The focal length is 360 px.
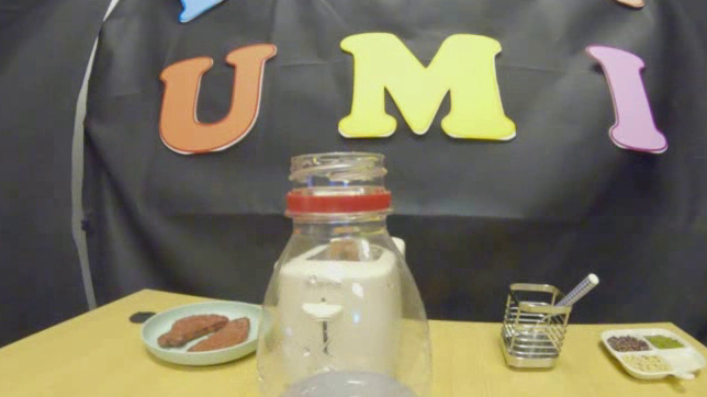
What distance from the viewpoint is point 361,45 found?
725 mm

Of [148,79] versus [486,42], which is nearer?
[486,42]

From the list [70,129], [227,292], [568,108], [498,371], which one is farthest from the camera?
[70,129]

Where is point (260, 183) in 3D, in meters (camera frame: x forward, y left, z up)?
(0.728, 0.189, 0.040)

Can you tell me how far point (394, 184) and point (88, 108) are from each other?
3.185 feet

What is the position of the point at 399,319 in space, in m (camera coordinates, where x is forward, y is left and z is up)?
(0.094, -0.013, -0.038)

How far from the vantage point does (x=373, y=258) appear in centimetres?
9.7

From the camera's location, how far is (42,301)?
690mm

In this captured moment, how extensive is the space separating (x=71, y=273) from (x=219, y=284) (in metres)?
0.527

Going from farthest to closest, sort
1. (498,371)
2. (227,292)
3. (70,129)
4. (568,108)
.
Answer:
1. (70,129)
2. (227,292)
3. (568,108)
4. (498,371)

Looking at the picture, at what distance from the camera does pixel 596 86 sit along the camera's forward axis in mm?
596

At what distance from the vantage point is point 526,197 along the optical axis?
0.608 metres

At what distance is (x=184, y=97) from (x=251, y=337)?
696 millimetres

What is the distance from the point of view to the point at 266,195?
72.1 cm

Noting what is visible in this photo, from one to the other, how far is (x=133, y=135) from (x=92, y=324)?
0.579m

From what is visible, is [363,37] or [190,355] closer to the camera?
[190,355]

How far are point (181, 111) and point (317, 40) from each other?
376 mm

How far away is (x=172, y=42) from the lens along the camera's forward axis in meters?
0.857

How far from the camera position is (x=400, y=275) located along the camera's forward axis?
10.0cm

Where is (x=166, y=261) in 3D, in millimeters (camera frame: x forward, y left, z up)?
(776, 453, -155)

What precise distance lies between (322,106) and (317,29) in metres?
0.247

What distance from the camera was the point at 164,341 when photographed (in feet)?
1.372

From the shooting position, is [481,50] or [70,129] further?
[70,129]
